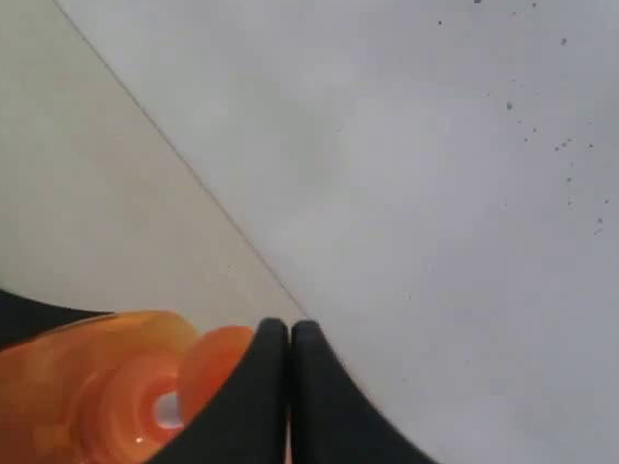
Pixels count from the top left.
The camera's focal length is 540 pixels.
how much further is the point at 166,104 than the point at 20,200 from the cam
(A) 0.057 m
(B) 0.113 m
(C) 0.080 m
(B) 0.113 m

Estimate how far from the lens the point at 52,72 is.
(A) 0.341 m
(B) 0.576 m
(C) 0.202 m
(B) 0.576 m

Tell me the distance from the viewpoint to the point at 402,270.
(A) 0.425 m
(B) 0.666 m
(C) 0.271 m
(D) 1.044 m
(A) 0.425 m

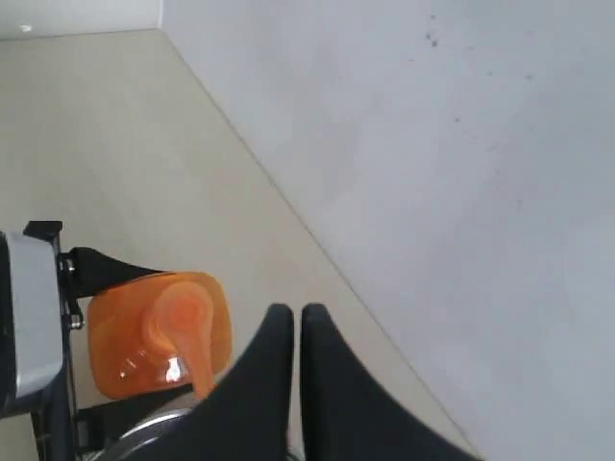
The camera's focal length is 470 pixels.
how much further is the point at 282,269 than the point at 150,384 from the cam
(A) 0.327 m
(B) 0.189 m
(C) 0.565 m
(D) 0.109 m
(A) 0.327 m

Estimate how far from the lens the point at 262,162 is.
(A) 0.356 m
(B) 0.700 m
(C) 1.377 m
(D) 0.181 m
(B) 0.700 m

Tell me the distance from the viewpoint to the point at 610,352.
(A) 0.223 m
(B) 0.354 m
(C) 0.140 m
(B) 0.354 m

